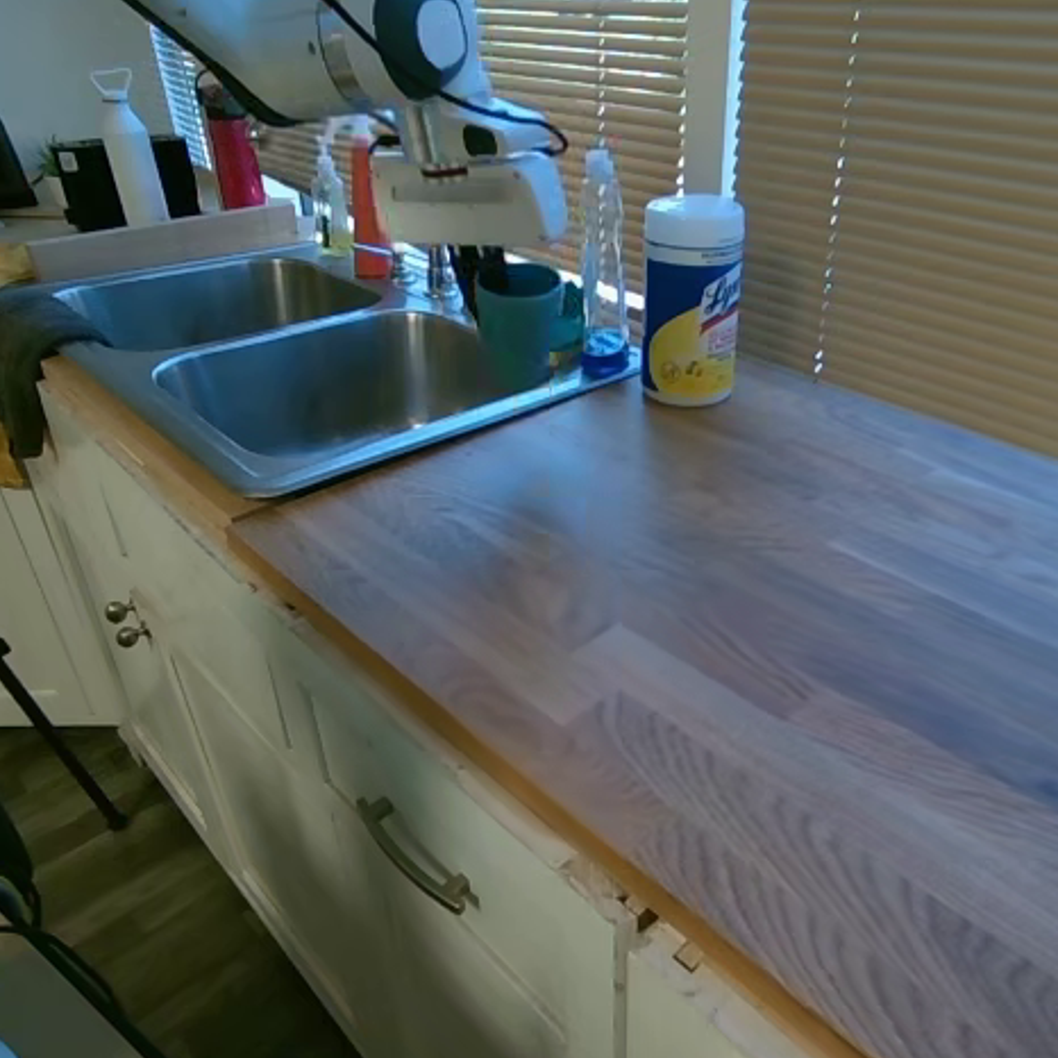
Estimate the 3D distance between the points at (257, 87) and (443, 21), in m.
0.147
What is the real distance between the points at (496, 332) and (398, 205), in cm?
14.5
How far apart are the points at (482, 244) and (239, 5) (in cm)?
25.7
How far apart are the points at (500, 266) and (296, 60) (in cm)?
24.6
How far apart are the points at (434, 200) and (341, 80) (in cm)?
16.8
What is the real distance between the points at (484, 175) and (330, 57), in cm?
16.0
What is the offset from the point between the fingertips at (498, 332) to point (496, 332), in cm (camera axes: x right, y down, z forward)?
0.0, 0.3, -1.4
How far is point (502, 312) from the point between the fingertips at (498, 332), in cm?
2.6
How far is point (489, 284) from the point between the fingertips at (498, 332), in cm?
5.6
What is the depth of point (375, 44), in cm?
62.7
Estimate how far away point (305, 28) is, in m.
0.636
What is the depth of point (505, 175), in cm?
75.9
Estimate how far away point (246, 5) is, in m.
0.644
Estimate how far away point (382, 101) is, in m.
0.666
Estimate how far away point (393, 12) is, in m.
0.622
